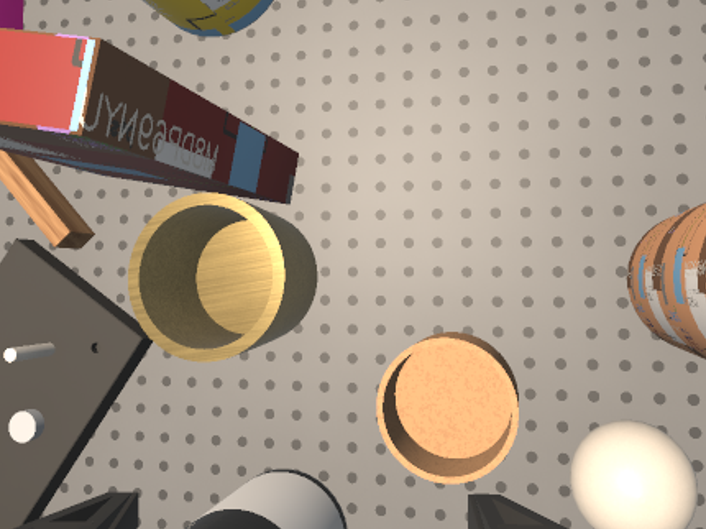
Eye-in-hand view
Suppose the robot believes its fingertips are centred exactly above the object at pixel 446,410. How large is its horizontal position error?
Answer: 13 mm
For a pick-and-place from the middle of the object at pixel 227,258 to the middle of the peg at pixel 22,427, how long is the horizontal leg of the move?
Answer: 118 mm
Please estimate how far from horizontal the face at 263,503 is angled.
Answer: 90 degrees
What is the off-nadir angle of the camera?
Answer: 13 degrees
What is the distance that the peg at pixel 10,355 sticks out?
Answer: 26 mm
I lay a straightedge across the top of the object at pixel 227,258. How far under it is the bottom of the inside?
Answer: 46 mm
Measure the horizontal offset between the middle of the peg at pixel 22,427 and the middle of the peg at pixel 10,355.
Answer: 34 mm
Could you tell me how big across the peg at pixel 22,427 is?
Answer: 13 mm
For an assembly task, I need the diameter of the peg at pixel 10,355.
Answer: 6 mm
